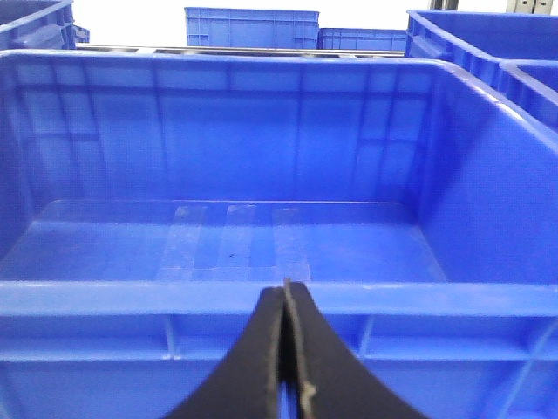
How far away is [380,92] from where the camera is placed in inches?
15.64

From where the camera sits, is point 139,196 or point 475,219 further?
point 139,196

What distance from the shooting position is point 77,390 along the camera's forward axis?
17.4 centimetres

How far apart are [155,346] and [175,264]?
22.4 cm

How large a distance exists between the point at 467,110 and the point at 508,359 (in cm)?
23.2

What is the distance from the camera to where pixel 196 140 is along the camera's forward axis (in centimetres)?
41.8

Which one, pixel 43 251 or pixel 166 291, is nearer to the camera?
pixel 166 291

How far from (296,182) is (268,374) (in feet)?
1.228

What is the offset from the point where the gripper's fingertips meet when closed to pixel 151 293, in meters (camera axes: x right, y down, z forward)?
(-0.045, -0.001, 0.026)

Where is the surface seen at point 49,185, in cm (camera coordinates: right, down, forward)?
(-23.6, -1.5, 43.6)

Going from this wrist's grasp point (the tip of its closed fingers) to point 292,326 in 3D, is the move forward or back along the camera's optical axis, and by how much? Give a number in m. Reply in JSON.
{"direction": "back", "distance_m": 0.026}

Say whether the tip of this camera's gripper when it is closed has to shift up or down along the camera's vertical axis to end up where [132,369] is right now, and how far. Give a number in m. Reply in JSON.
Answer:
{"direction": "down", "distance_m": 0.034}

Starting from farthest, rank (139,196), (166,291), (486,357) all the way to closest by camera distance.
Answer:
(139,196)
(486,357)
(166,291)

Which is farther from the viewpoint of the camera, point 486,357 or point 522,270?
point 522,270

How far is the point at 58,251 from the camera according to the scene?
1.262 feet

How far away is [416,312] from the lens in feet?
0.468

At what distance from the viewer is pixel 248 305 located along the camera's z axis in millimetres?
141

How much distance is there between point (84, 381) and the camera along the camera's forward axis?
0.560 feet

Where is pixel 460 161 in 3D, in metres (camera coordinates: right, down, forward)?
(0.146, -0.032, 0.353)

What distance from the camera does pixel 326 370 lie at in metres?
0.074

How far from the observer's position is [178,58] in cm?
37.9

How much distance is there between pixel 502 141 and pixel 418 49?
33.0 cm

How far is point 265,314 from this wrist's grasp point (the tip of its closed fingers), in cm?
2.3

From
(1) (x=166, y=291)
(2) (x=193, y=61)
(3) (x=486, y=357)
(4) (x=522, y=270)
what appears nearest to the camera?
(1) (x=166, y=291)

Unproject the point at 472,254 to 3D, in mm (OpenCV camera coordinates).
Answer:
(147, 42, 332)

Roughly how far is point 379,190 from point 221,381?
398mm

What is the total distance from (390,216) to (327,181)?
74 mm
